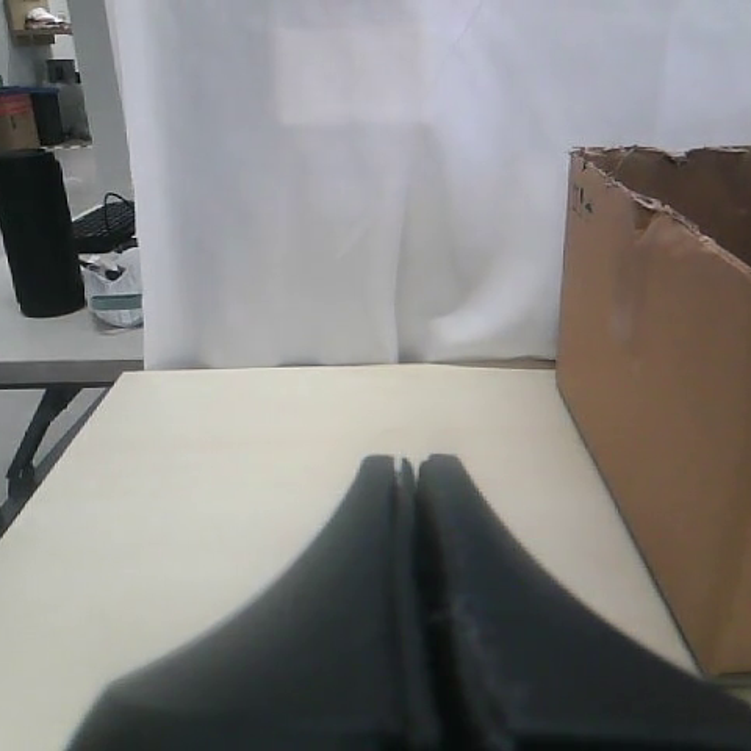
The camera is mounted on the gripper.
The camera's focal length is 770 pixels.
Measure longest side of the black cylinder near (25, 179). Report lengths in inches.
8.1 inches

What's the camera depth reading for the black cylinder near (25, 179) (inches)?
36.6 inches

